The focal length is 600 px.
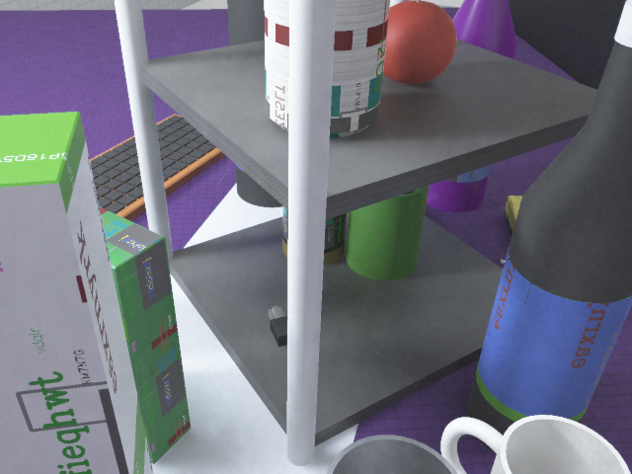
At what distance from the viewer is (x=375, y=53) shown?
35.2 cm

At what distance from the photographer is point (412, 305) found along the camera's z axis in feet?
1.779

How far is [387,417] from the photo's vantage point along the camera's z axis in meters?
0.457

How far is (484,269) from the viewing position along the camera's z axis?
1.938ft

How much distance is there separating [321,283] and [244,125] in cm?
12.1

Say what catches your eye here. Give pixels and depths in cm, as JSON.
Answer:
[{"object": "bottle", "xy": [583, 237], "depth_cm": 32.5}, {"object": "plug", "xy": [278, 325], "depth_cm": 49.8}, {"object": "mug", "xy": [387, 236], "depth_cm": 54.2}]

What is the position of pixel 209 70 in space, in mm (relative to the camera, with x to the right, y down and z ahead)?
(-83, -131, 470)

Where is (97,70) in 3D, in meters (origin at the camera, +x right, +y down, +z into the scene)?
(-0.393, -0.299, 1.066)

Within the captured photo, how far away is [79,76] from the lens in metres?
1.039

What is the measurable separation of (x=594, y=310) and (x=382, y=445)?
142mm

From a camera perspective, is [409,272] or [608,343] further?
[409,272]

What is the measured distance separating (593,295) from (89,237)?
0.268 metres

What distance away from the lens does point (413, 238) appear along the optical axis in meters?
0.553

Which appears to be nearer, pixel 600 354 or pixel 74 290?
pixel 74 290

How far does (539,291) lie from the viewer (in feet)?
1.159

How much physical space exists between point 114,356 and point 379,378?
259 mm

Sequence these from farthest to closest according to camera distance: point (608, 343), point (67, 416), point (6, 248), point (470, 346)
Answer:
point (470, 346) > point (608, 343) > point (67, 416) > point (6, 248)

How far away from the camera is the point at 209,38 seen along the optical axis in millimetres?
1243
